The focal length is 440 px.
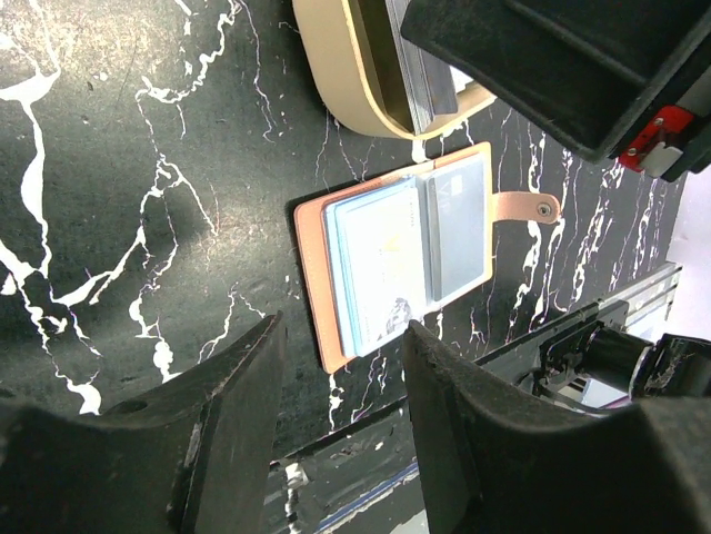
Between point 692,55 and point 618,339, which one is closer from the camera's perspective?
point 692,55

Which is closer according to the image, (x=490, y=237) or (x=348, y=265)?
(x=348, y=265)

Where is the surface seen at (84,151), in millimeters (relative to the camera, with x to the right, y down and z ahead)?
(-97, -44, 159)

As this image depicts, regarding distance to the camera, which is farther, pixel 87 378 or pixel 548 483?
pixel 87 378

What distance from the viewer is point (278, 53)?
0.194 m

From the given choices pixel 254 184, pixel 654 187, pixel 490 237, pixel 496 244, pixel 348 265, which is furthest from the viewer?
pixel 654 187

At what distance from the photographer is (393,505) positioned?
0.348 m

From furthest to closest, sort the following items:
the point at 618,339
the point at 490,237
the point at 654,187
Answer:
the point at 654,187, the point at 618,339, the point at 490,237

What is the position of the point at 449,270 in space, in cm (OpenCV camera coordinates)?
(6.9, 0.1, 29.4)

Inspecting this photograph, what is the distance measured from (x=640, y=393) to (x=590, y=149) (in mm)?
416

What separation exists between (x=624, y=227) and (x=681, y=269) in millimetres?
260

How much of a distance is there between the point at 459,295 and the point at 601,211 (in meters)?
0.238

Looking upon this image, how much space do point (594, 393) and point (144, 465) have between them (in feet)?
1.916

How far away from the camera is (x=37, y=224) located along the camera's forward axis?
0.512ft

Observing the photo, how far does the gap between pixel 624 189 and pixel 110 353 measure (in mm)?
510

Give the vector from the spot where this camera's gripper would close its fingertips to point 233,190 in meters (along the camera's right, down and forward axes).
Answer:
(-0.050, -0.055, 0.049)

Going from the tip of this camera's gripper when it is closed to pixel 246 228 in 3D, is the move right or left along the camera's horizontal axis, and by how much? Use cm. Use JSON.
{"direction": "left", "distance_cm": 4.6}

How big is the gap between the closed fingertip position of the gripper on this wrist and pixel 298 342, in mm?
101

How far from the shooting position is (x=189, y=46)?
171mm

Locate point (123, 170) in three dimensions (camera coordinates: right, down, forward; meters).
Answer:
(-0.087, -0.039, 0.169)

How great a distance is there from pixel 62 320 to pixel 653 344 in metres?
0.522

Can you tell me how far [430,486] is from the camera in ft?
0.317

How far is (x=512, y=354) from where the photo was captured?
16.11 inches

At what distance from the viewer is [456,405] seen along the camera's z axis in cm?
7.6

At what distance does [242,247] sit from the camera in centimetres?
20.9

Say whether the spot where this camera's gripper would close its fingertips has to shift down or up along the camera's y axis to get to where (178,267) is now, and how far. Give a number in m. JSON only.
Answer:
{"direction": "up", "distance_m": 0.020}

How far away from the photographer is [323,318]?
24.4cm
